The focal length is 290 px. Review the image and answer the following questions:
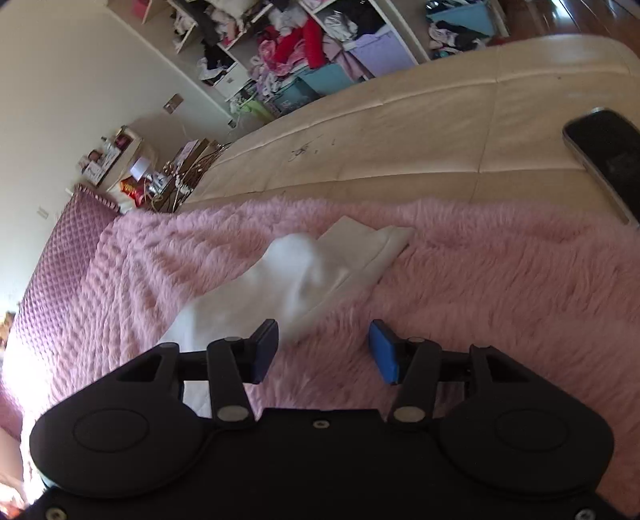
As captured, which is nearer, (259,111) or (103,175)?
(103,175)

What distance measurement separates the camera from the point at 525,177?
18.3 cm

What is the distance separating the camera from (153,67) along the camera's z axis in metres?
1.720

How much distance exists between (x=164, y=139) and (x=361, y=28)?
159.3 centimetres

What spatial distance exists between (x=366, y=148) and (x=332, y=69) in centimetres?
144.7

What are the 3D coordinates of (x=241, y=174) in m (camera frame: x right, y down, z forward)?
(-0.191, -0.197, 0.665)

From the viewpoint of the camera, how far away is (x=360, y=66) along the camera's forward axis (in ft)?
4.571

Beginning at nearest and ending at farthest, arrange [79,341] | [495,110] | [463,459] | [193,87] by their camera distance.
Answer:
[463,459], [495,110], [79,341], [193,87]

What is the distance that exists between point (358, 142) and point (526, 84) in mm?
237

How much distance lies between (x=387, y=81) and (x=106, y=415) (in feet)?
1.784

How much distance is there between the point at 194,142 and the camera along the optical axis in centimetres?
125.8

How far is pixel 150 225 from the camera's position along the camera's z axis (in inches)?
37.93

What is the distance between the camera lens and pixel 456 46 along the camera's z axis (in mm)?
1078

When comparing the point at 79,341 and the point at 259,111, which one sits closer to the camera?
the point at 79,341

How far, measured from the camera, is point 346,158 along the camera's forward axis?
37.9cm

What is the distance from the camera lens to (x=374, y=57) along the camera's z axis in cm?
129.5

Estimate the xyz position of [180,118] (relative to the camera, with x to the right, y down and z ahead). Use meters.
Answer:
(-1.116, -1.095, 1.959)

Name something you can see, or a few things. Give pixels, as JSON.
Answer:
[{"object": "bedspread", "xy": [499, 288]}, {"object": "dark phone", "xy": [603, 156]}]
